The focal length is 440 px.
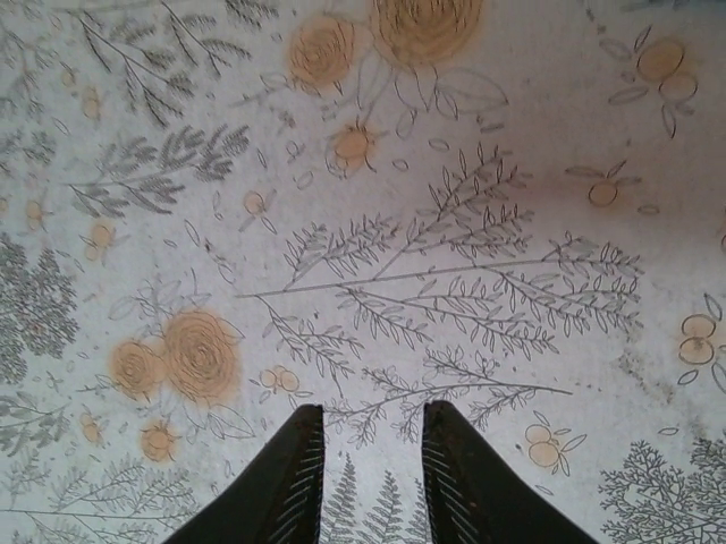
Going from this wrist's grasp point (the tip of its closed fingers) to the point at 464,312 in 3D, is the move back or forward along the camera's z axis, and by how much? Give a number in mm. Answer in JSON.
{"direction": "forward", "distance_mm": 66}

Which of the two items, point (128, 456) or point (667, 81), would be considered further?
point (128, 456)

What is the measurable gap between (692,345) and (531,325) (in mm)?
49

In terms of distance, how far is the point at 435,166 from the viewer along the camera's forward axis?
159mm

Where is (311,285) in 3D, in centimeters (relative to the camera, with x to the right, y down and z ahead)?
(-2.2, 0.4, 18.1)

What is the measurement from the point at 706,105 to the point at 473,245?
80mm

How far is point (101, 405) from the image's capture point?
0.229m

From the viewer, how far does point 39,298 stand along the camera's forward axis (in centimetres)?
23.4

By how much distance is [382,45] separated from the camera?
0.523 ft

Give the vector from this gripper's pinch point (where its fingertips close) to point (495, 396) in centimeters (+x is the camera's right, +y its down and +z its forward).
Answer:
(4.6, 1.2, 6.6)

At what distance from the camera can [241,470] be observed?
20.5 centimetres

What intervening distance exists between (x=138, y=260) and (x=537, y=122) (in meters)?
0.181

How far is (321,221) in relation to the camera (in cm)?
17.6

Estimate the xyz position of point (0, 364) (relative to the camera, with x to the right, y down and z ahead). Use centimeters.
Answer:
(-20.9, 5.1, 25.1)

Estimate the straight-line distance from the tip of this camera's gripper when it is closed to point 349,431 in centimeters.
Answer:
9.4

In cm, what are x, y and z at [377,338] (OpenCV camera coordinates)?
(0.5, 2.4, 17.5)

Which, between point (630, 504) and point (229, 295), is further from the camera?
point (229, 295)

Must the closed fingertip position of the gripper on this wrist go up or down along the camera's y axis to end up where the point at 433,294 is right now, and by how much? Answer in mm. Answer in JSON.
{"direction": "up", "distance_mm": 25}

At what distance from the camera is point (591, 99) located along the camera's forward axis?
0.461ft

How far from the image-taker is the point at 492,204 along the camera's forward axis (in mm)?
154

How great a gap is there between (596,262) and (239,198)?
139mm

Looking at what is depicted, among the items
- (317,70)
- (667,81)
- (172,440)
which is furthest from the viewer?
(172,440)

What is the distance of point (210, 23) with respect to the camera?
0.181 meters

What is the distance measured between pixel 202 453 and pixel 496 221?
17.2 centimetres

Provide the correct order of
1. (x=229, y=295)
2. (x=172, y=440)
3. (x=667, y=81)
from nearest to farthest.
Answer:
(x=667, y=81)
(x=229, y=295)
(x=172, y=440)

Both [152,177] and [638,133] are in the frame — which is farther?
[152,177]

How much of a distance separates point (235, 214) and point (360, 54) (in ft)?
0.267
